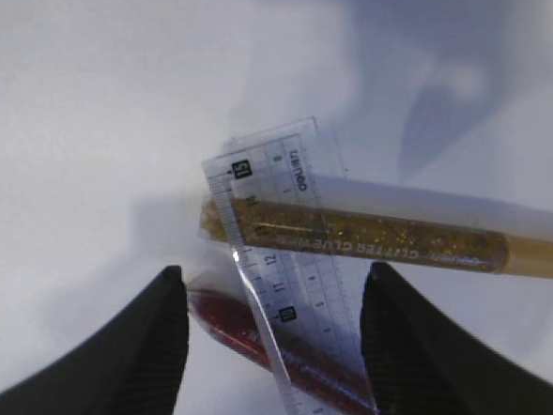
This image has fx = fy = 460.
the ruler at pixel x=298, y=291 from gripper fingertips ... 4.2 centimetres.
